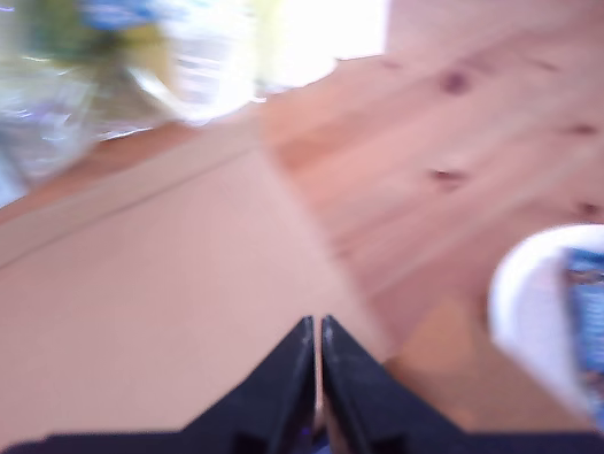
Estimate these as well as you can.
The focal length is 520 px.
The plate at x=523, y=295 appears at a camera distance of 39 centimeters.
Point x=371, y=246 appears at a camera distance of 44 centimeters.
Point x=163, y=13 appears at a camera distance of 41 centimeters.
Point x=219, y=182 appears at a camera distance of 28 centimeters.
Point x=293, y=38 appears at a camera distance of 53 centimeters.
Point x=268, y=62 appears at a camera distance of 55 centimeters.
